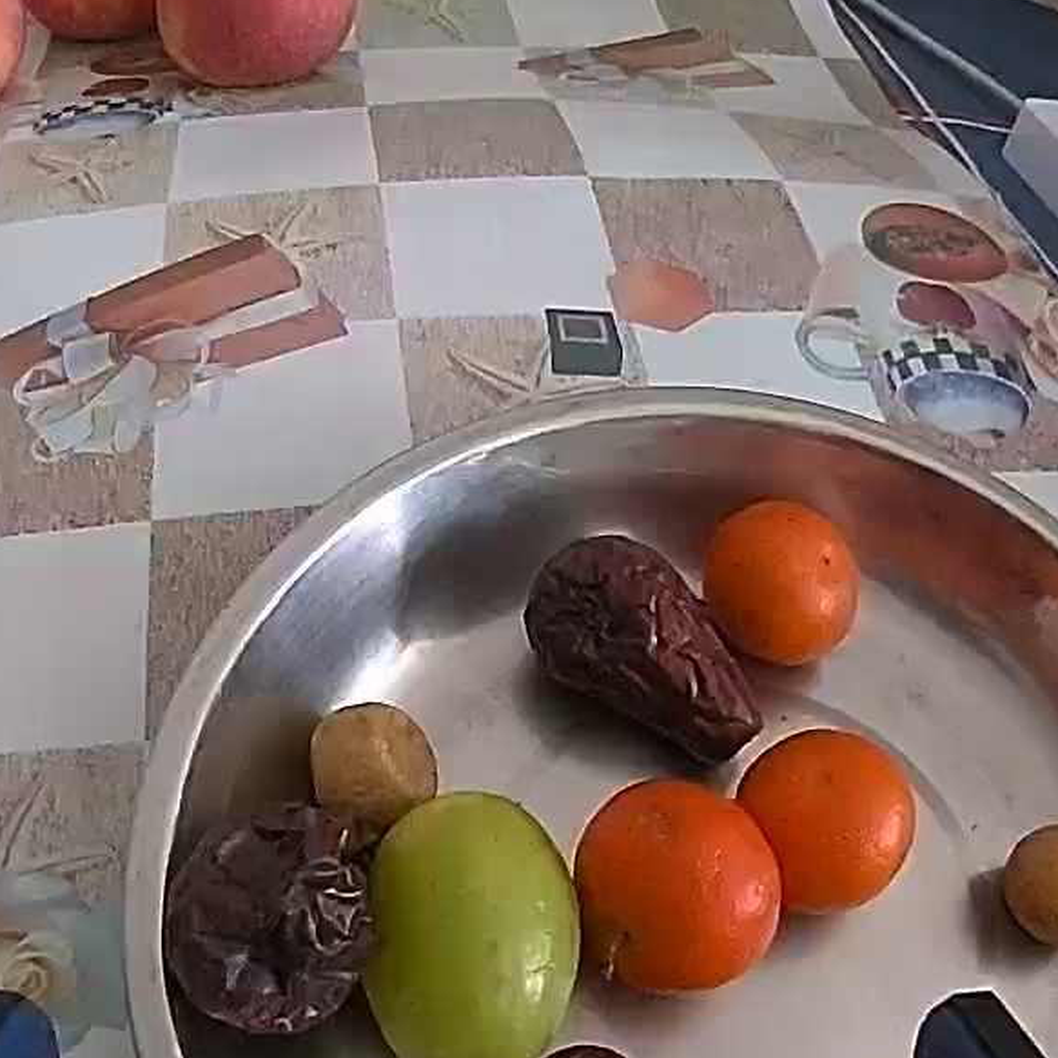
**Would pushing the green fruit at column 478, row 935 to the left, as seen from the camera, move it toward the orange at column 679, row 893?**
No.

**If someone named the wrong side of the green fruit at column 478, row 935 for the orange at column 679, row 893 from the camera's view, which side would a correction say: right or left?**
Right.

